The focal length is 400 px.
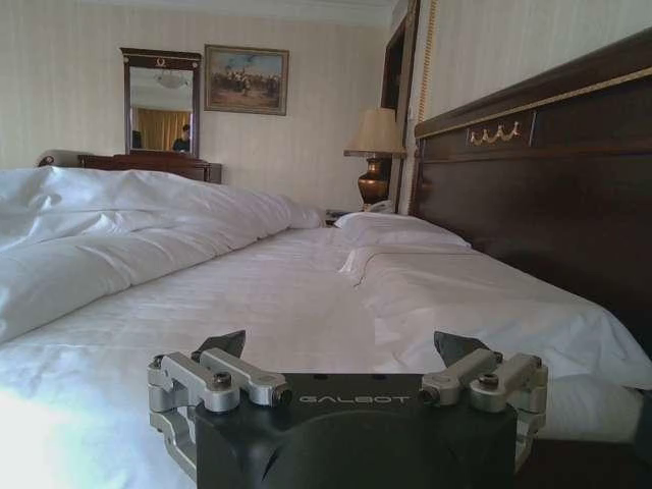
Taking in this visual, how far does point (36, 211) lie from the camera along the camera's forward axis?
861 millimetres

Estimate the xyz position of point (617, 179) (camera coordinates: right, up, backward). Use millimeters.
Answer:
(594, 137, -791)

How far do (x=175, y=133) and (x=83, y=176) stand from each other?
3.074 meters

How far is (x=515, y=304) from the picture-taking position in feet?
2.191

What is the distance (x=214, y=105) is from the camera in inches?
148.94

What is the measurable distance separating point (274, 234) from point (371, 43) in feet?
8.909

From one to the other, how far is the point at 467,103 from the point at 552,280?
2.829ft

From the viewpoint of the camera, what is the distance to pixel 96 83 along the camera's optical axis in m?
3.730

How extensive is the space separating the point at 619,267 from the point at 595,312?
19.3 centimetres

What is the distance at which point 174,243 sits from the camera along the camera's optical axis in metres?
1.094

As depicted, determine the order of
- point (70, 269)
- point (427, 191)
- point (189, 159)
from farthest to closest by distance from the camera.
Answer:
point (189, 159), point (427, 191), point (70, 269)

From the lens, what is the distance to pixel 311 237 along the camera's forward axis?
1843 mm

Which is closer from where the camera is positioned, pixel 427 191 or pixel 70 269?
pixel 70 269

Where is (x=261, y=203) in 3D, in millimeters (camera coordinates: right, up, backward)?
(-229, 172, -1539)

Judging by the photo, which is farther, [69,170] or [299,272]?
[299,272]

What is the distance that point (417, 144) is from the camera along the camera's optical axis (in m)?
2.189

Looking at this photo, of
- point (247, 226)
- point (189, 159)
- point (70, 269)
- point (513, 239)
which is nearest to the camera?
point (70, 269)

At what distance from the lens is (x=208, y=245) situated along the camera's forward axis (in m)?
1.240

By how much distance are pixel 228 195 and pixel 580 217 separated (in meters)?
1.036

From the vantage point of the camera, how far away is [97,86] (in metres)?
3.736

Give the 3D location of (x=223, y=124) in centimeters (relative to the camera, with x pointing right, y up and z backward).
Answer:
(-93.4, 118.4, -382.7)

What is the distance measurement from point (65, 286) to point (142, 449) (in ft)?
1.255
